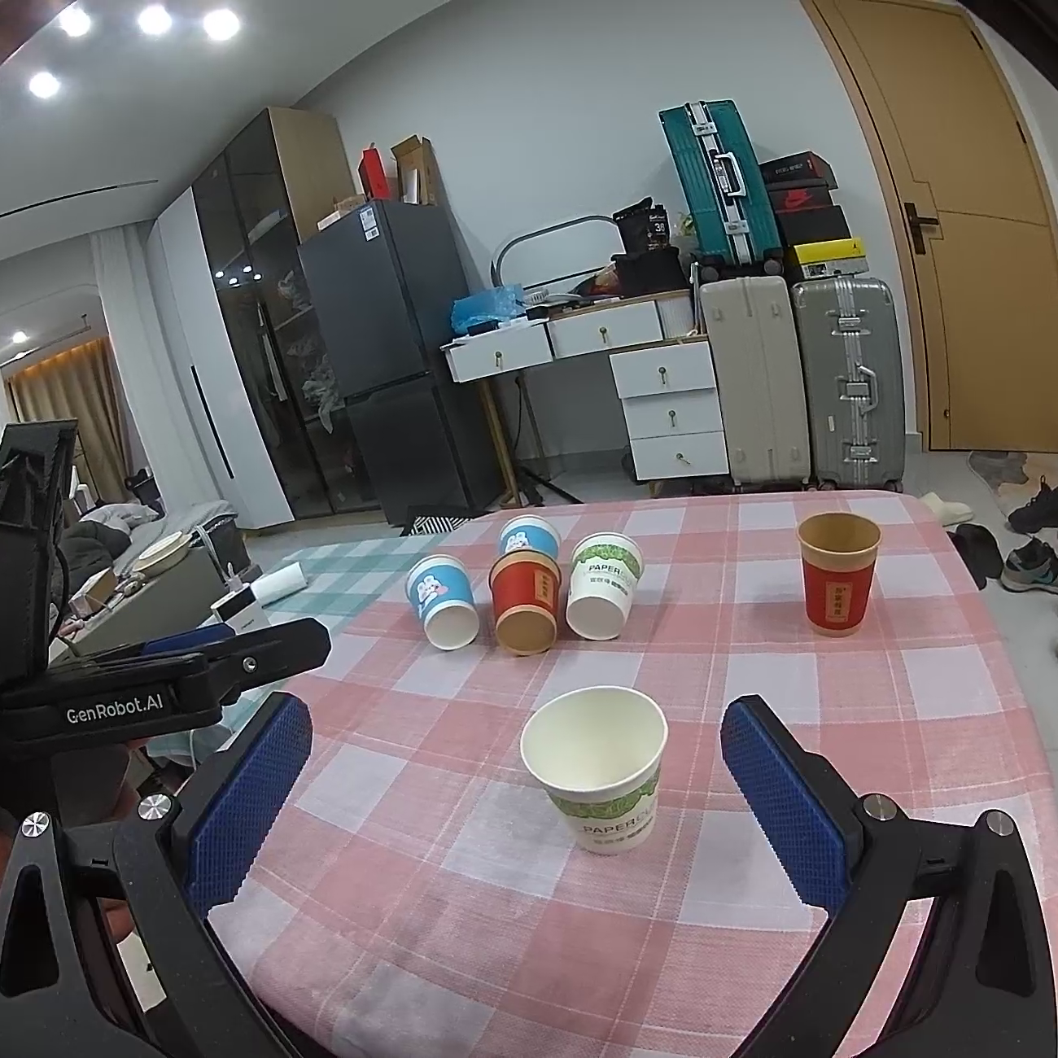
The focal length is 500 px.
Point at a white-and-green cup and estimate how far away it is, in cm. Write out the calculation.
Pixel: (608, 560)
Edge pixels: (593, 640), (613, 533)
Apparent span = sqrt((613 - 593)**2 + (640 - 533)**2) = 109 px
Actual span ~ 10.4 cm
Distance from the camera = focal length * actual span / apparent span = 500 * 10.4 / 109 = 47.7 cm
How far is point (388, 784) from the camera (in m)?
0.352
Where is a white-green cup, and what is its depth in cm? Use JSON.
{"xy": [595, 747], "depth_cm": 27.1}
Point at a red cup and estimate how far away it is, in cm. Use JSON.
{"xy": [834, 596], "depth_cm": 33.3}
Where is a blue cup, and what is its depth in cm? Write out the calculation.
Pixel: (441, 596)
Edge pixels: (418, 614), (471, 589)
Apparent span = sqrt((471 - 418)**2 + (614 - 589)**2) = 59 px
Actual span ~ 6.0 cm
Distance from the camera = focal length * actual span / apparent span = 500 * 6.0 / 59 = 50.8 cm
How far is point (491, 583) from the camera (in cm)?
49.3
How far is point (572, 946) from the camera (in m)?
0.208
